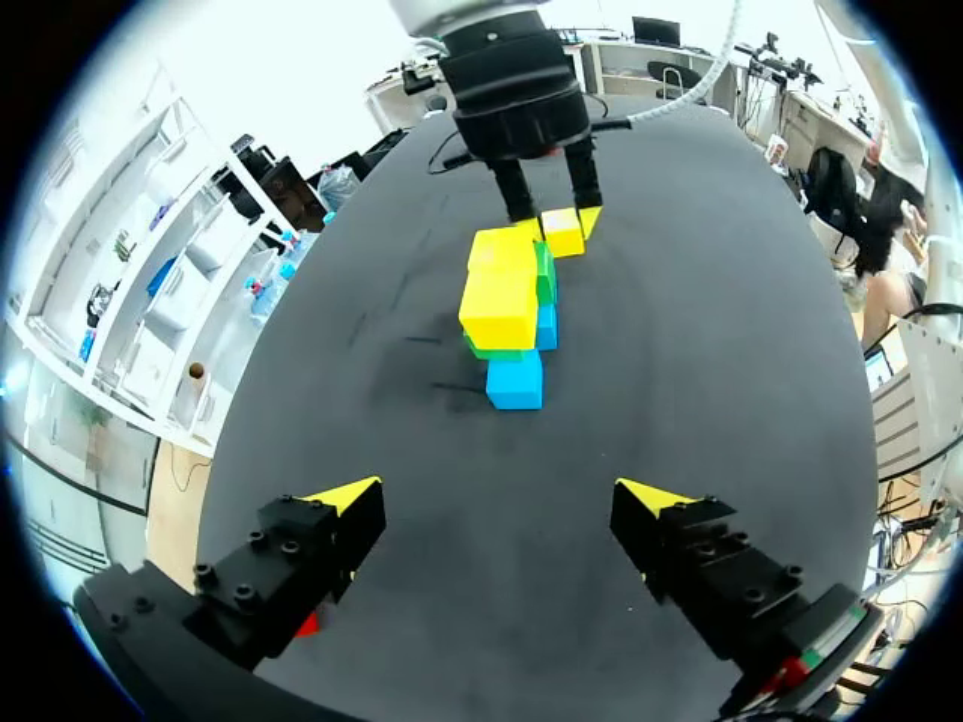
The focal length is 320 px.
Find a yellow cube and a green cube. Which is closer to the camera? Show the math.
Yellow cube: at (500, 301), depth ~ 14.1 cm
Green cube: at (546, 285), depth ~ 18.8 cm
Compare the depths: 14.1 < 18.8
Answer: yellow cube
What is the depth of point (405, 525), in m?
0.191
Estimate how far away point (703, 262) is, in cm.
22.6
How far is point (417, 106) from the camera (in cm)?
224.8
